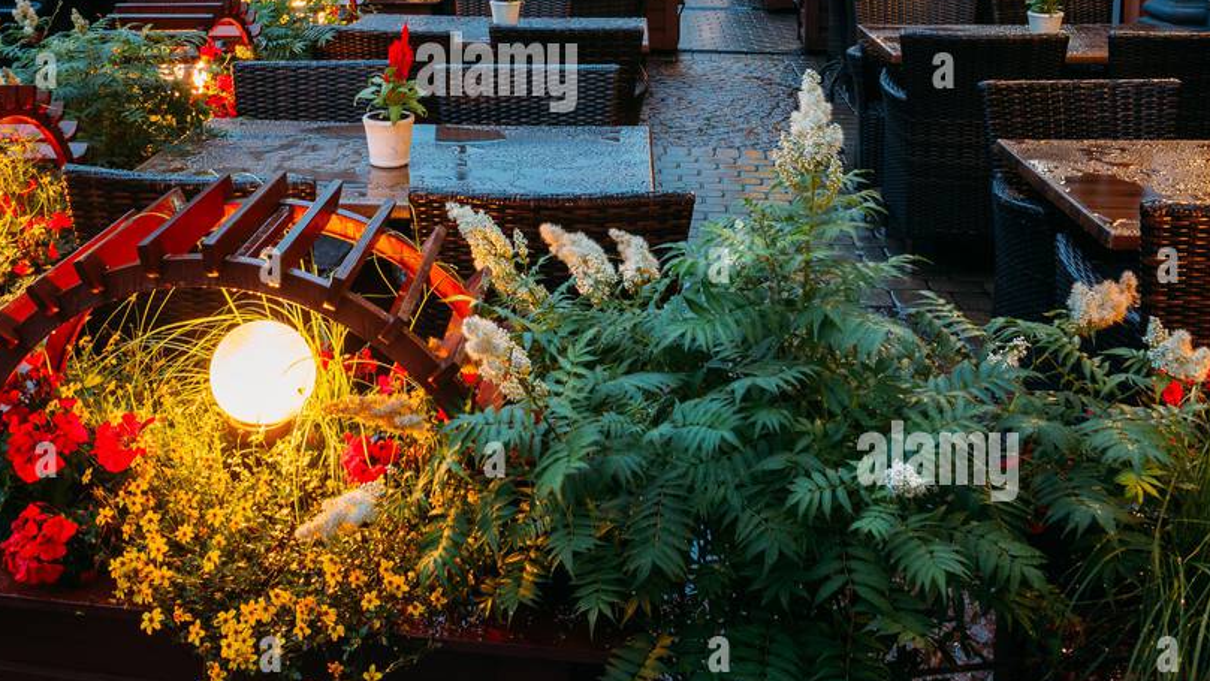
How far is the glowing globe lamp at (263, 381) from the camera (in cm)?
269.9
